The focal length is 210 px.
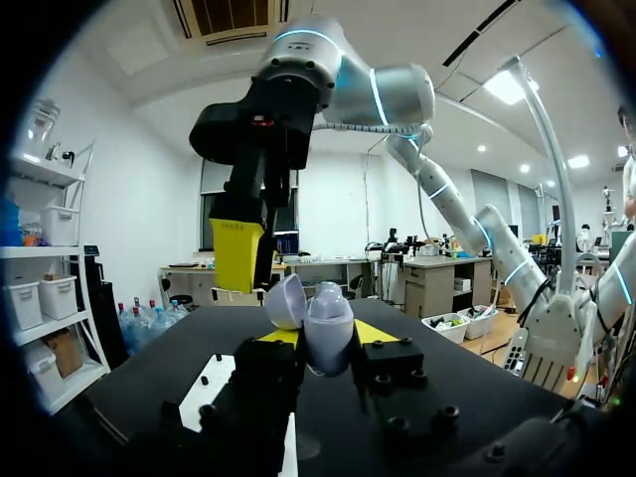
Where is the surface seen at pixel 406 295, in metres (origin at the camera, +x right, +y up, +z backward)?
(0.796, -0.531, -1.953)

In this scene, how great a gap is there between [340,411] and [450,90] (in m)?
2.557

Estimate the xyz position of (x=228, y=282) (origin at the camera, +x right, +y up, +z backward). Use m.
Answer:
(-0.053, -0.021, -0.101)

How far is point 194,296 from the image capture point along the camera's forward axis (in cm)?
256.8

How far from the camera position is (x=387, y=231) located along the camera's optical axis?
3125 millimetres

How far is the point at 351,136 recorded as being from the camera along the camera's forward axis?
268.2cm

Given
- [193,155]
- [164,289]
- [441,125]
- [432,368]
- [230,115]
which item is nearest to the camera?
[230,115]

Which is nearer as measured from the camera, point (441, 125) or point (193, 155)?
point (441, 125)

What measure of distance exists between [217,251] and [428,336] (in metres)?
0.461

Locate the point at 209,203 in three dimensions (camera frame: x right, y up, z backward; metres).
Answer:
(-1.854, 0.619, -2.864)

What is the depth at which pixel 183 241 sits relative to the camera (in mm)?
2632

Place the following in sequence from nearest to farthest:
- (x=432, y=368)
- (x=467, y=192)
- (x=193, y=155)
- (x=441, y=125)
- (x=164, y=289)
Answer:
(x=432, y=368) < (x=164, y=289) < (x=441, y=125) < (x=193, y=155) < (x=467, y=192)

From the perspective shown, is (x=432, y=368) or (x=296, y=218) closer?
(x=432, y=368)

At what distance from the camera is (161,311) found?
1234 mm

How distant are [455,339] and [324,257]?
6.621ft

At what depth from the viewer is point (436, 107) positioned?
1735 mm

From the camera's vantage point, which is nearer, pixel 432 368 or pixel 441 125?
pixel 432 368

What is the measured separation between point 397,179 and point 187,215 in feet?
10.951

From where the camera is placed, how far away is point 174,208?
7.847ft

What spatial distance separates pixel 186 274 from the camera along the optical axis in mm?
2563

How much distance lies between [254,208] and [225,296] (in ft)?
5.102

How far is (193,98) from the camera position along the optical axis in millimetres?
1383

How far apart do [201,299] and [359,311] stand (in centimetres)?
283.7
